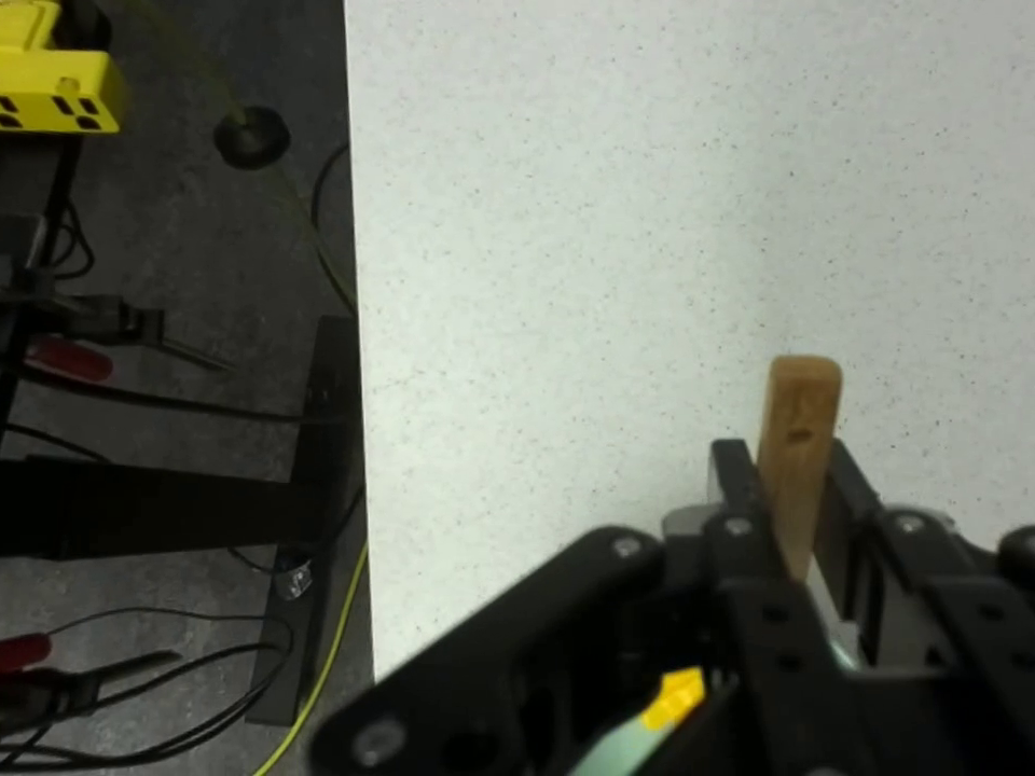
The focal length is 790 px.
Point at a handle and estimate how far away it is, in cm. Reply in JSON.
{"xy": [800, 415], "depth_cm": 14.4}
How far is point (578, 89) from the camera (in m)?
0.460
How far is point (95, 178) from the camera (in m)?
1.297
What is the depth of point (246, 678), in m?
1.127
